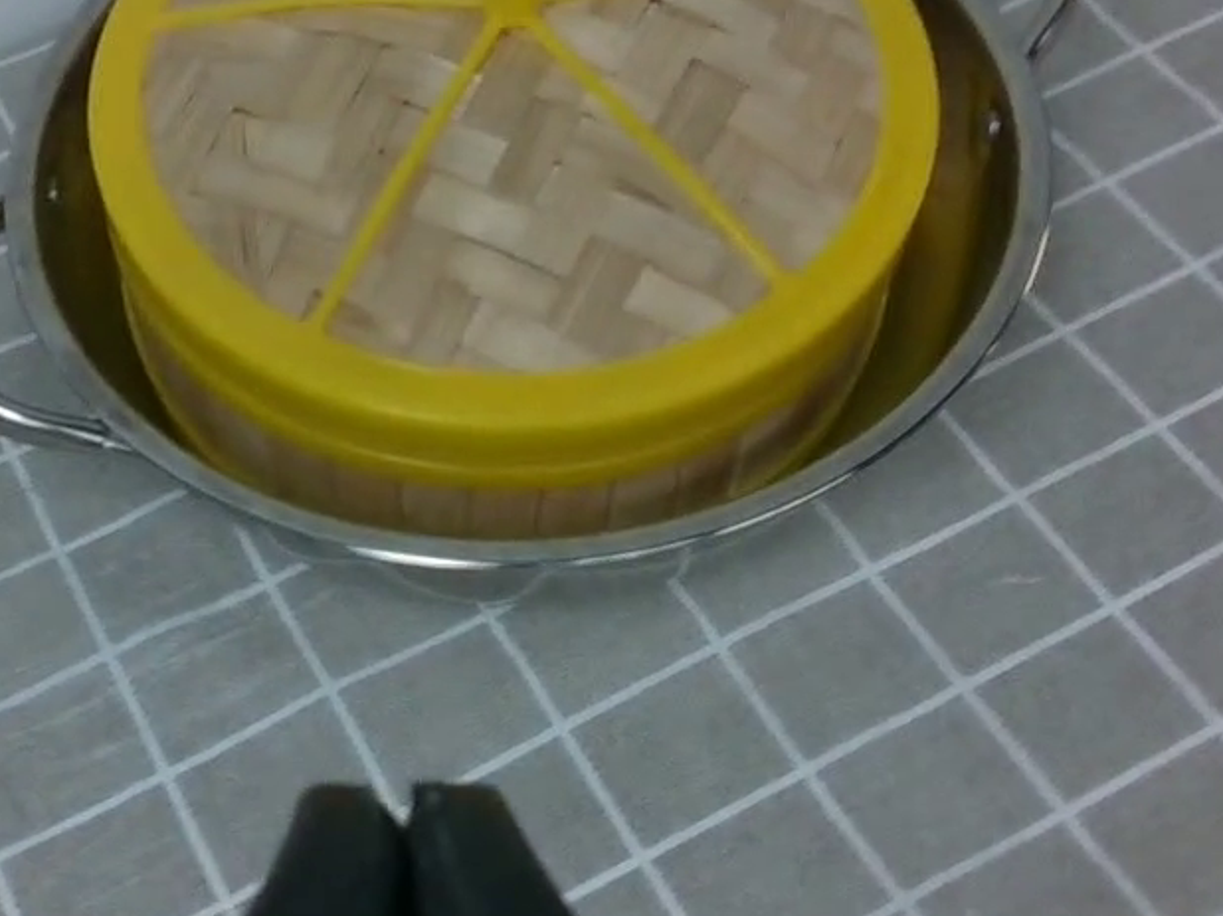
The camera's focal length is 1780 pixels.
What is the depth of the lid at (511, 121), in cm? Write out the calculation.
Physical size ≈ 20.8 cm
Endpoints: (91, 98), (932, 145)
Size in the image = sqrt((932 - 91)^2 + (145 - 98)^2) = 842 px
Distance from the camera = focal length * physical size / size in the image = 1780 * 20.8 / 842 = 44.0 cm
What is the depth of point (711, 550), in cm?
47.2
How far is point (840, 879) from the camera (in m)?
0.424
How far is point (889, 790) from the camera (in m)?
0.435
